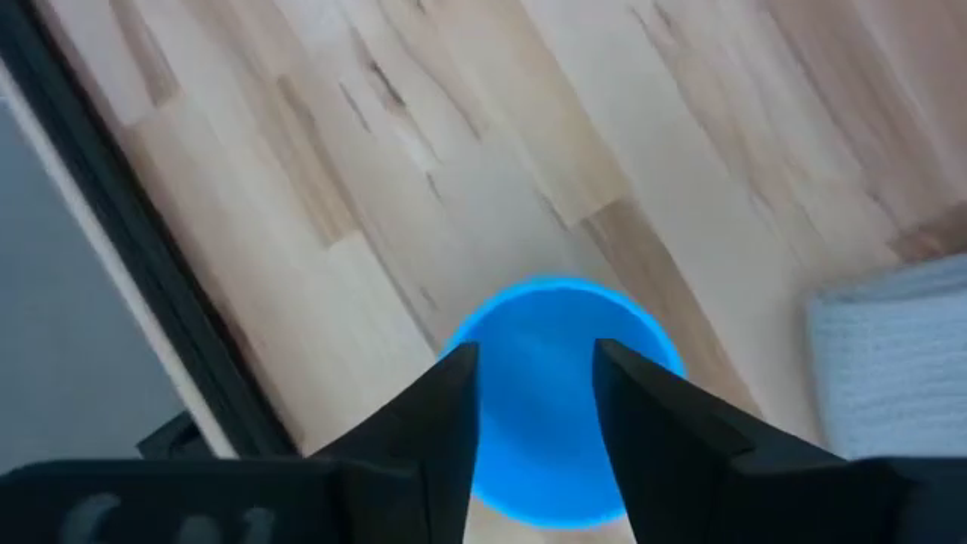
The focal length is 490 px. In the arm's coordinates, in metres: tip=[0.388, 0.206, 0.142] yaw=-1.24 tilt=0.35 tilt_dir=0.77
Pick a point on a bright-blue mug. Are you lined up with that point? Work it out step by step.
Bright-blue mug: pixel (541, 473)
Spot straight below the gripper: (553, 304)
Offset right in the picture ~ -0.002 m
Offset up in the picture ~ -0.058 m
Picture right, in the arm's axes = (cos(yaw), sin(yaw)) = (cos(-1.24), sin(-1.24)) = (0.325, -0.946)
Picture up, in the arm's axes = (-sin(yaw), cos(yaw)) = (0.946, 0.325)
Move = offset right * picture right + offset up * picture up = -0.002 * (0.325, -0.946) + (-0.058) * (0.946, 0.325) = (-0.056, -0.017) m
New position = tip + move = (0.388, 0.206) + (-0.056, -0.017) = (0.332, 0.189) m
Distance to move = sqrt((-0.056)**2 + (-0.017)**2) = 0.059 m
Lined up (within 0.02 m)? 0.059 >= 0.02, so no
